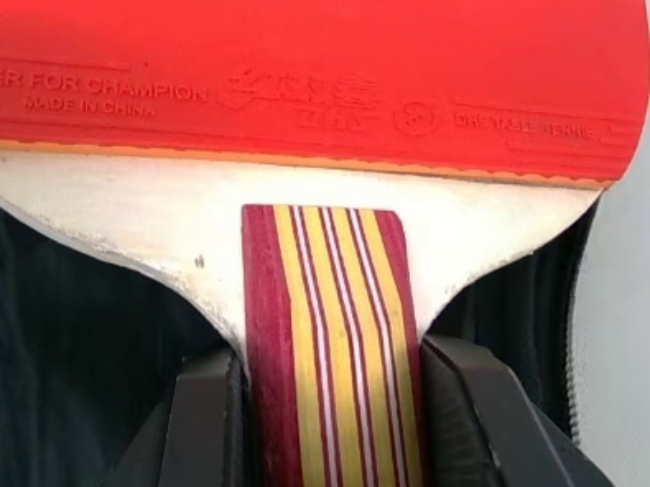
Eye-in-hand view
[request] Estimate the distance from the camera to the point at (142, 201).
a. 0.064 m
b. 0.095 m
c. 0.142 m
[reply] b.
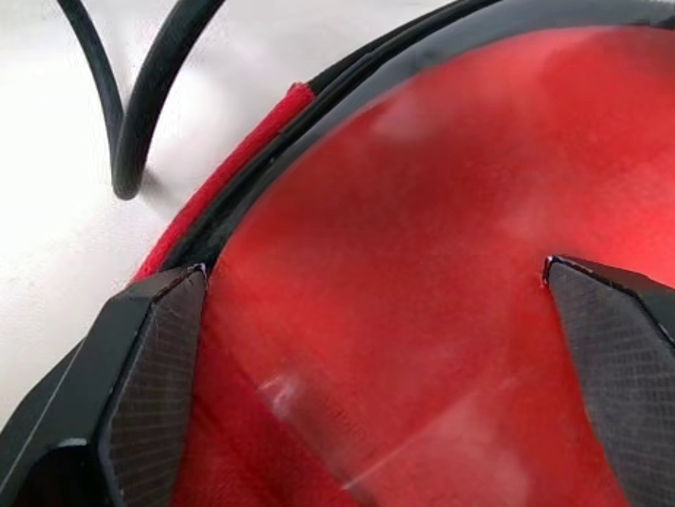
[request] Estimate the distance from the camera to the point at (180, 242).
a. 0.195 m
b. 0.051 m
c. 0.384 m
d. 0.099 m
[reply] d.
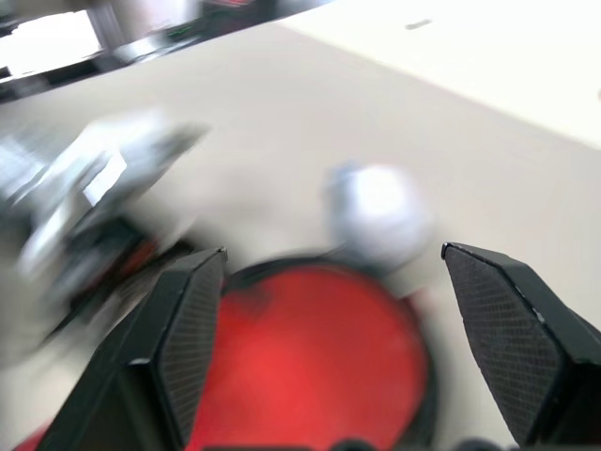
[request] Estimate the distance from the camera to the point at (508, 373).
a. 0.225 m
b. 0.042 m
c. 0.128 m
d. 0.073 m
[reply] d.
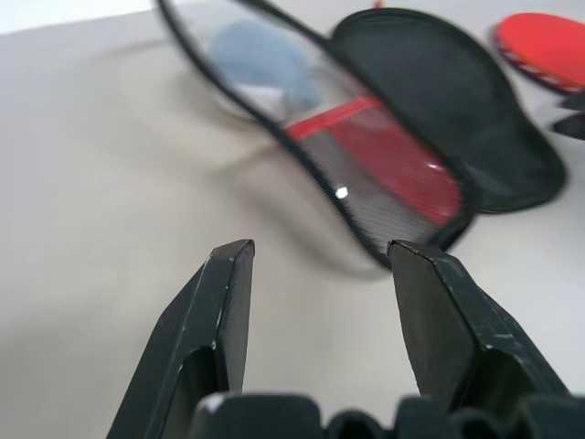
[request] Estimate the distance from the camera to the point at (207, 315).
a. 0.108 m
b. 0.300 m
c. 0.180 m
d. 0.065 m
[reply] d.
